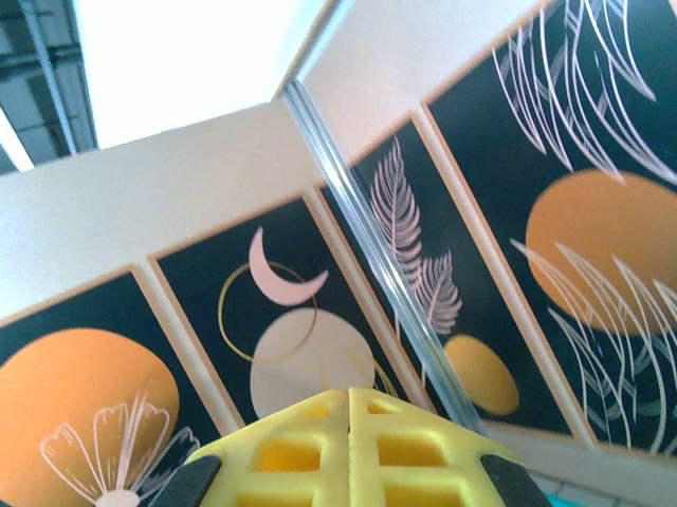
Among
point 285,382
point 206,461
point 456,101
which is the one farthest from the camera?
point 285,382

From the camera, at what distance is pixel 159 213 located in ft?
2.37

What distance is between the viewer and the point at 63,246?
64.5 cm

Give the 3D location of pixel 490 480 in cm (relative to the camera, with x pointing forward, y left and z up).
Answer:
(5.7, -2.1, -3.1)

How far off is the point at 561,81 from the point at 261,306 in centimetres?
58.0

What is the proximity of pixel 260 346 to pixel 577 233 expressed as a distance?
541mm

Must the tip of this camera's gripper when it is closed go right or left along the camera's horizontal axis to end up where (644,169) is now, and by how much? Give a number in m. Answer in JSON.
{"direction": "right", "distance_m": 0.336}

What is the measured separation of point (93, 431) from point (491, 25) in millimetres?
793

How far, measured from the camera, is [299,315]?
0.81m

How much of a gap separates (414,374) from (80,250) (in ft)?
2.19

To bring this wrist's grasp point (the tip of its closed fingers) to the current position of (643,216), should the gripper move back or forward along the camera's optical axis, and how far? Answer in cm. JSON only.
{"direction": "forward", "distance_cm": 38.4}

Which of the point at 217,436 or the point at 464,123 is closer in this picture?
the point at 464,123

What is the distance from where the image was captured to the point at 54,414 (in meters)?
0.60

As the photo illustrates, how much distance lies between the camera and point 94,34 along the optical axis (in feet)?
6.07

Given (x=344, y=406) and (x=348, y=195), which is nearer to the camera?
(x=344, y=406)

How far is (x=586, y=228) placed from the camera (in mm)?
536

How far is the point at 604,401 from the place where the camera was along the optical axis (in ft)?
2.06

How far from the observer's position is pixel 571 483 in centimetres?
75.7

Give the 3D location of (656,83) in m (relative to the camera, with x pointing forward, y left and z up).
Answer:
(0.416, -0.320, 0.175)

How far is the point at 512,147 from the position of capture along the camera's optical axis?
22.34 inches

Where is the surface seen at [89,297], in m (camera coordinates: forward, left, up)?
(0.650, 0.390, -0.062)

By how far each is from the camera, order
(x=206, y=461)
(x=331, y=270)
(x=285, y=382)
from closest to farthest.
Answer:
1. (x=206, y=461)
2. (x=285, y=382)
3. (x=331, y=270)

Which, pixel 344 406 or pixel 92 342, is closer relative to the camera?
pixel 344 406

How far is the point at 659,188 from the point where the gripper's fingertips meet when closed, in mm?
514

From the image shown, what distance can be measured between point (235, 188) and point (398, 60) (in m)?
0.37

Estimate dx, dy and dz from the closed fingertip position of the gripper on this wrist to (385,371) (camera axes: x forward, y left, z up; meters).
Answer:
(0.771, -0.096, -0.200)

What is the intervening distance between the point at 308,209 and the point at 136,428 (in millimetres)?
491
